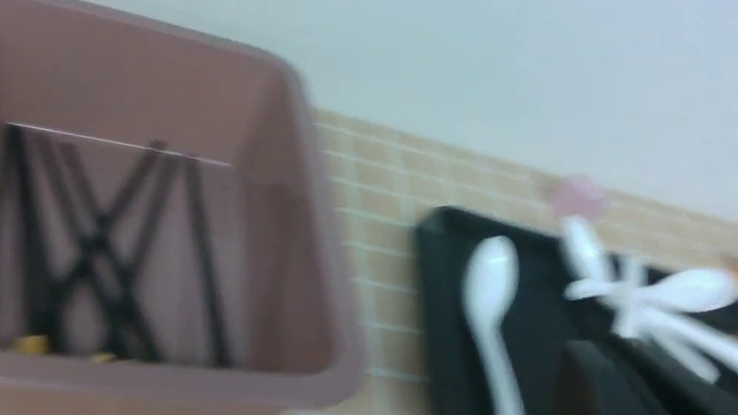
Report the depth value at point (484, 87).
24.9 inches
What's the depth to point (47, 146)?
17.6 inches
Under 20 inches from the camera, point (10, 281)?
Yes
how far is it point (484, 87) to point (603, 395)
21.9 inches
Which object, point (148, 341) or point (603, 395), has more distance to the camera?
Point (148, 341)
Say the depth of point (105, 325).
14.0 inches
